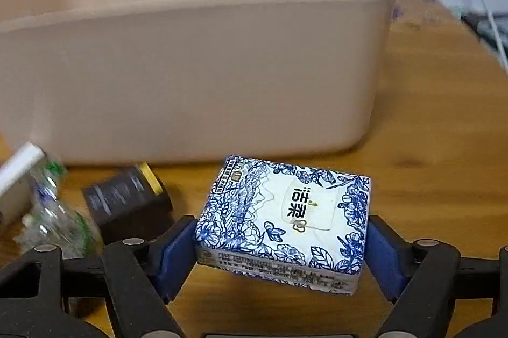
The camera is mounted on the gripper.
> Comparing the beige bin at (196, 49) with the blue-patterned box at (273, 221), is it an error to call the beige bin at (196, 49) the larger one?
no
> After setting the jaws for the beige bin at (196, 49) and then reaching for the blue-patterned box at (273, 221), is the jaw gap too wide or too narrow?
too wide
